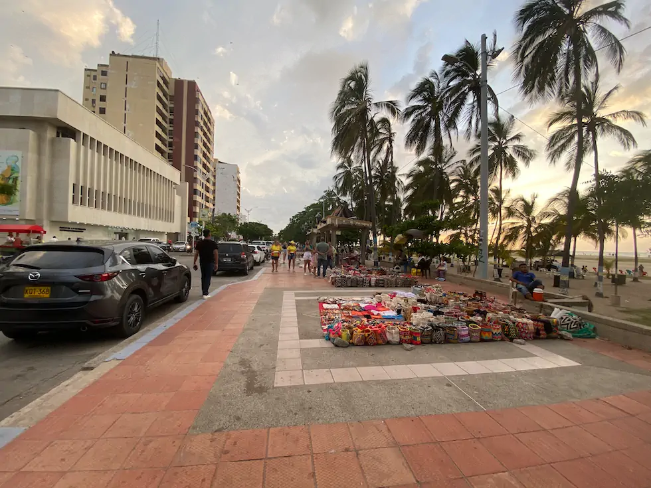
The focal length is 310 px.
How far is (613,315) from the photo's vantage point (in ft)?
20.7

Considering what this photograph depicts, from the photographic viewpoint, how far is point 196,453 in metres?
2.13

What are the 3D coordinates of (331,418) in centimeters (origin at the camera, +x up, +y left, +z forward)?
(-147, -5, 256)

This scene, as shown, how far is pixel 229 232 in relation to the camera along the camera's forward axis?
5959 cm

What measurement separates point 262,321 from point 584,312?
5791 mm

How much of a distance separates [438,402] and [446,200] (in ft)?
84.3

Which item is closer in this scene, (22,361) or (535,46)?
(22,361)

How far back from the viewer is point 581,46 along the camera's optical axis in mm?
12555

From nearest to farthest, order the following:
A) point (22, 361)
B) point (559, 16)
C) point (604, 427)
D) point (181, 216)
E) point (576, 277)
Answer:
point (604, 427) < point (22, 361) < point (559, 16) < point (576, 277) < point (181, 216)

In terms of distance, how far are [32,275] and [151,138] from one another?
2302 inches

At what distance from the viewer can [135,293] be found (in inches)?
199

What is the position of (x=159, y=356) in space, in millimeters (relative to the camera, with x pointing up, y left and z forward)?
(-1443, 2139, 3922)

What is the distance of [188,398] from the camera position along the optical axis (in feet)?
9.42

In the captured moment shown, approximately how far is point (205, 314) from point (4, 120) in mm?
35700

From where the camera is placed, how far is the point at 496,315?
17.1 ft

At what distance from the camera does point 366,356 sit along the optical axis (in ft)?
13.2

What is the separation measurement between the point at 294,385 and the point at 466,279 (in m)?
9.55

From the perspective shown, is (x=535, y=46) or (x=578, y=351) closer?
(x=578, y=351)

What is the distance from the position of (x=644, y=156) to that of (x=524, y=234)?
21.1 meters

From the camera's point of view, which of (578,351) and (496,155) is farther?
(496,155)

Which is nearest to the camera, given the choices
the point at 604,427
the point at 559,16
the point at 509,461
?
the point at 509,461

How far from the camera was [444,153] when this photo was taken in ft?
70.2

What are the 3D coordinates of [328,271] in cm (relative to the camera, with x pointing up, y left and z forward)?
(-129, -14, 1448)
